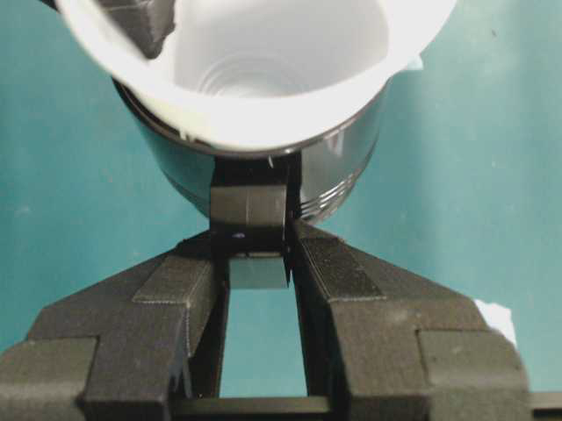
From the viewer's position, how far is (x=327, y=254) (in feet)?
0.378

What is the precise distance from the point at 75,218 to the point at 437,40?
189 millimetres

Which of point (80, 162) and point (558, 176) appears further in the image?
point (80, 162)

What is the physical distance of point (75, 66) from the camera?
0.275 metres

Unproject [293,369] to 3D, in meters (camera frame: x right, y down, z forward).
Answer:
(0.010, 0.071, 0.244)

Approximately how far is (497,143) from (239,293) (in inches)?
5.24

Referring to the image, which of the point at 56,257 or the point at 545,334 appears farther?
the point at 56,257

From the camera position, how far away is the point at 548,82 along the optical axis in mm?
248

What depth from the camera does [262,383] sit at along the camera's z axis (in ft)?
0.805

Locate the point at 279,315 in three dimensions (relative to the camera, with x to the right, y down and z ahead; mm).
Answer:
(4, 48, 248)

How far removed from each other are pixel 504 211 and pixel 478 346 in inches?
7.13

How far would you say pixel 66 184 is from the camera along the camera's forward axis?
268 mm

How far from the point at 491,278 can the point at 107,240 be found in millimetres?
174

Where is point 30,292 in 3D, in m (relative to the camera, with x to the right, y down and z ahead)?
(-0.114, 0.040, 0.263)

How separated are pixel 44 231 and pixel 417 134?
181 millimetres

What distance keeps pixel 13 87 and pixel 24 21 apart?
1.37 inches

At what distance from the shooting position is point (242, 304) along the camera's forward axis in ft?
0.823

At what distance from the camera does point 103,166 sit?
10.53 inches

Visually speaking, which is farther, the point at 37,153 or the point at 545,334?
the point at 37,153

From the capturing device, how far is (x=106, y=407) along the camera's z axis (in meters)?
0.071

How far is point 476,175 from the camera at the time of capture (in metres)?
0.247
